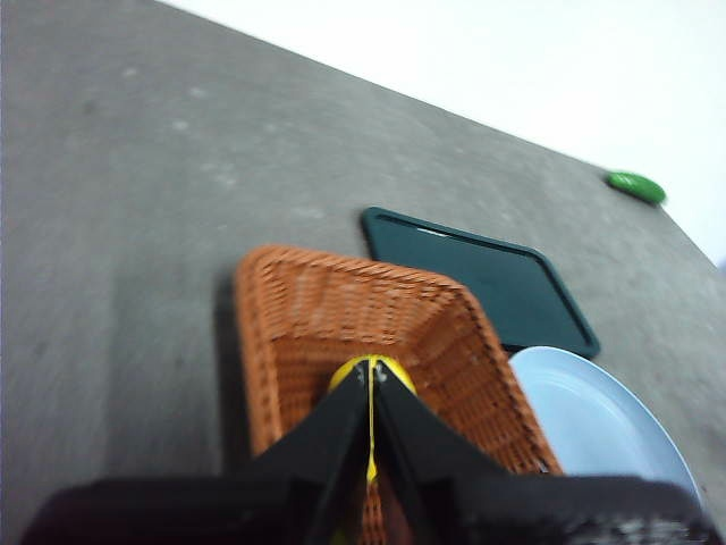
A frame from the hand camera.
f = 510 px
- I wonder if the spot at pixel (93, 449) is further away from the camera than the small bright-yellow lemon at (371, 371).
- yes
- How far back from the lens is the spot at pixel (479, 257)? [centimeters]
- around 58.6 centimeters
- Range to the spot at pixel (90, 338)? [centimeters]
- around 30.6 centimeters
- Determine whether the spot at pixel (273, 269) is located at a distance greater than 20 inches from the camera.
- no
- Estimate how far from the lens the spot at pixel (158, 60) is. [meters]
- around 0.557 meters
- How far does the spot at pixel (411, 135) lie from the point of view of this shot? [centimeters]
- around 74.0 centimeters
